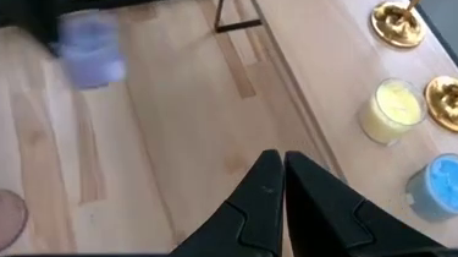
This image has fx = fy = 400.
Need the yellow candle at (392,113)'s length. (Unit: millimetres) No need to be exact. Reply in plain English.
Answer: 63 millimetres end to end.
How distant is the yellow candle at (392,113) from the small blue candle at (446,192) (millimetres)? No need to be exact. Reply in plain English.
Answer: roughly 81 millimetres
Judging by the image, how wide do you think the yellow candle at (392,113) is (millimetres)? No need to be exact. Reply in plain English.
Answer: The yellow candle at (392,113): about 44 millimetres.
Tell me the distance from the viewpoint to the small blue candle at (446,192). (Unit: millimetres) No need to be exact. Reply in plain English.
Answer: 335 millimetres.
